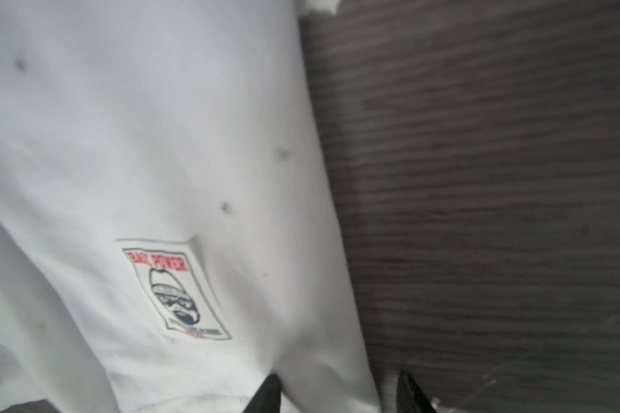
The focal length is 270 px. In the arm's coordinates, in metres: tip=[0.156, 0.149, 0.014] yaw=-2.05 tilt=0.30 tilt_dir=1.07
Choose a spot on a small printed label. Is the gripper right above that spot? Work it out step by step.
Small printed label: pixel (168, 271)
Going straight down, the gripper lands at: (339, 387)
Gap right in the picture ≈ -0.053 m
Gap up in the picture ≈ 0.040 m
Picture right, in the arm's axes = (cos(yaw), sin(yaw)) = (cos(-2.05), sin(-2.05)) = (-0.461, -0.887)
Picture up, in the arm's axes = (-sin(yaw), cos(yaw)) = (0.887, -0.461)
Move = gap right × picture right + gap up × picture up = -0.053 × (-0.461, -0.887) + 0.040 × (0.887, -0.461) = (0.060, 0.029) m
Target = tip + move = (0.156, 0.149) + (0.060, 0.029) = (0.216, 0.178) m
Length of the move = √(0.060² + 0.029²) = 0.067 m
Lined up (within 0.02 m)? 0.067 ≥ 0.02, so no
